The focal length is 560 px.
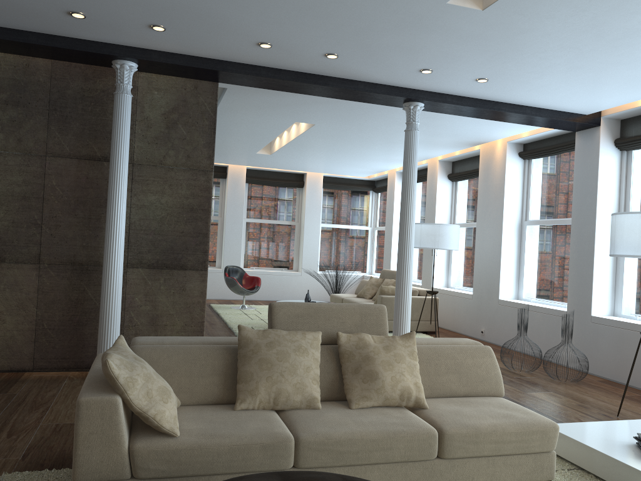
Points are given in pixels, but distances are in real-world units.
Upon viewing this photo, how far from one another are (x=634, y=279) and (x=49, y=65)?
6.53m

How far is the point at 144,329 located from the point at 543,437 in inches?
148

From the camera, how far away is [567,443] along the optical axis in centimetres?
354

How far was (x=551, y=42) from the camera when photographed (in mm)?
4335

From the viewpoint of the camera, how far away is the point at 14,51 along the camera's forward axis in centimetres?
495

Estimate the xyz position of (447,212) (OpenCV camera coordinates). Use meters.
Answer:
(2.35, -0.52, 10.22)

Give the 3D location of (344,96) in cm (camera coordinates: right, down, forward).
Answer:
(25, -151, 582)

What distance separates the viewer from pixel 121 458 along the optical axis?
2.47 m

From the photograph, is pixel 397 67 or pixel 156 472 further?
pixel 397 67

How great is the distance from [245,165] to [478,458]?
989 centimetres

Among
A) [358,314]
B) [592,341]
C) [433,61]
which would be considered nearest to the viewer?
[358,314]

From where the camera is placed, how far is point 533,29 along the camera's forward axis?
13.5ft

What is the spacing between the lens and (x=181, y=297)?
5.52 meters

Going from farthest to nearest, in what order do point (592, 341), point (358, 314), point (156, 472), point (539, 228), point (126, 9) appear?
point (539, 228) → point (592, 341) → point (126, 9) → point (358, 314) → point (156, 472)

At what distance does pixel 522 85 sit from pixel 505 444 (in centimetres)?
372

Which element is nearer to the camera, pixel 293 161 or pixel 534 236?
pixel 534 236

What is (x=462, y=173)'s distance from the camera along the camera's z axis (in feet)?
31.9

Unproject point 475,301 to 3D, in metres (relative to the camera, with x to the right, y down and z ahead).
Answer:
(2.44, 0.96, 8.76)

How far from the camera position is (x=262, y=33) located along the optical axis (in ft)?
14.7

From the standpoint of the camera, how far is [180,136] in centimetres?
551

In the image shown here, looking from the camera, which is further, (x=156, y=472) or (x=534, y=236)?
(x=534, y=236)

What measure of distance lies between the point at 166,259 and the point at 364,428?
10.6 ft

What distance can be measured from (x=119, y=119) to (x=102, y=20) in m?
0.93
